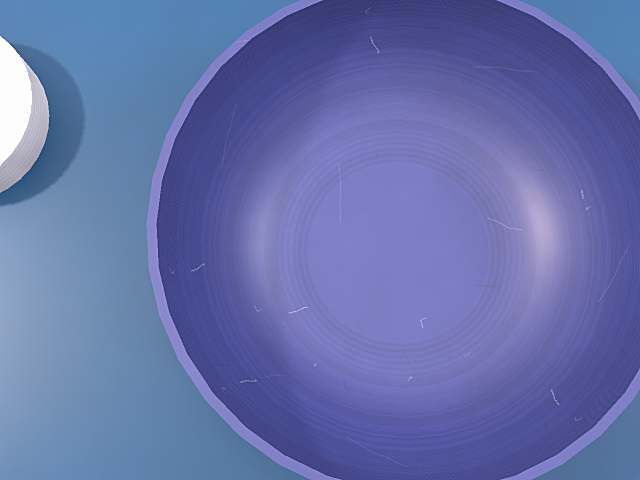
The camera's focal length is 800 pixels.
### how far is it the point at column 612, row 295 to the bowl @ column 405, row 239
Roughly 7.3 centimetres in a straight line.

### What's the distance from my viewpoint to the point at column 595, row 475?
27.9 centimetres, roughly.

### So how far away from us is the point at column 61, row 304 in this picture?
Somewhere near 28.9 centimetres.

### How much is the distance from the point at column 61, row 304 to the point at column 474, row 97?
That's roughly 16.6 centimetres.

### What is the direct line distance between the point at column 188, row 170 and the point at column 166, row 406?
About 8.5 centimetres, straight-line.

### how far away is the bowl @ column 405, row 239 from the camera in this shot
Estimated at 29.0 centimetres.

